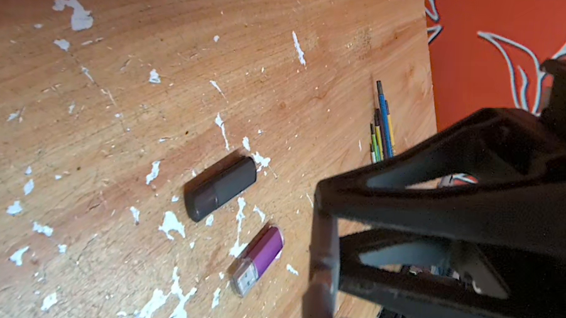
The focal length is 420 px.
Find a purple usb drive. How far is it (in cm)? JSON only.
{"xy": [266, 246], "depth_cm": 28.2}
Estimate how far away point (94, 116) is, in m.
0.185
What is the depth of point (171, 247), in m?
0.221
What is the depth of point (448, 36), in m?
0.739
